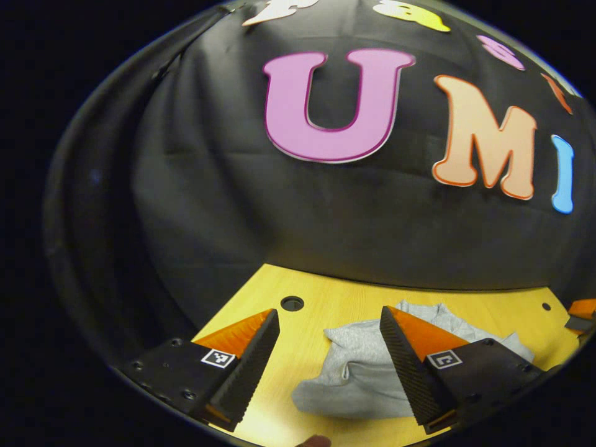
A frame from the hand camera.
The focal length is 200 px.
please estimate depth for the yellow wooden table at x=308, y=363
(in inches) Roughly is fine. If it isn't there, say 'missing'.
The distance from the camera to the yellow wooden table at x=308, y=363 is 10 inches.

